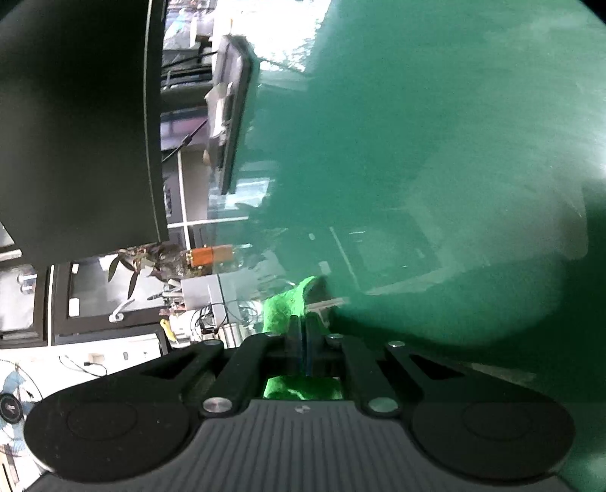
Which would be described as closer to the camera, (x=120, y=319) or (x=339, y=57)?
(x=339, y=57)

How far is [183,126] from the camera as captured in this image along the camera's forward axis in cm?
181.8

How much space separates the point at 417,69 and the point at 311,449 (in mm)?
129

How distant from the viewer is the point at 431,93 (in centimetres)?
8.7

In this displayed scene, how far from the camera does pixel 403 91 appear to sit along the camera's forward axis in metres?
0.099

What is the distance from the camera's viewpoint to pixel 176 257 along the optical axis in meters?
0.735

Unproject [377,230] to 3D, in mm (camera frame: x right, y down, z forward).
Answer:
(38, -13, 131)

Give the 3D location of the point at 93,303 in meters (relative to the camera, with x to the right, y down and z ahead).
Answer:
(-0.986, 0.224, 1.080)

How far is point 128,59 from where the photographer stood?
0.217 metres

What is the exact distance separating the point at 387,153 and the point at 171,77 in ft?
10.427

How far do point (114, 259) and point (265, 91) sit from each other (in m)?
0.705

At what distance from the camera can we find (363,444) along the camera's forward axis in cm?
4.4

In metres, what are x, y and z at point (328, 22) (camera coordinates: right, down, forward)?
(0.018, -0.146, 0.131)

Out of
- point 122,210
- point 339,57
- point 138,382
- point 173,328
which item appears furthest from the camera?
point 173,328

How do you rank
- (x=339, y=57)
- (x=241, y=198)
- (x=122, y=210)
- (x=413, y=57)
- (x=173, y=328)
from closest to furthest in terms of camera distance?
(x=413, y=57)
(x=339, y=57)
(x=241, y=198)
(x=122, y=210)
(x=173, y=328)

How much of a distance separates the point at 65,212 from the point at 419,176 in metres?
0.501

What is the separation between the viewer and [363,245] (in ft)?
0.469

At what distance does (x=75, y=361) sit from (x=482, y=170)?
5.073ft

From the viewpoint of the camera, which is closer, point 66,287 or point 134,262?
point 134,262

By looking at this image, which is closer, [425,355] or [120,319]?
[425,355]

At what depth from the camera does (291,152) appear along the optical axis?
0.667 feet

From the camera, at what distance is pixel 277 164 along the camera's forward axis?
0.230 meters

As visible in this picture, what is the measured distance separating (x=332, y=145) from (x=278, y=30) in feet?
0.479
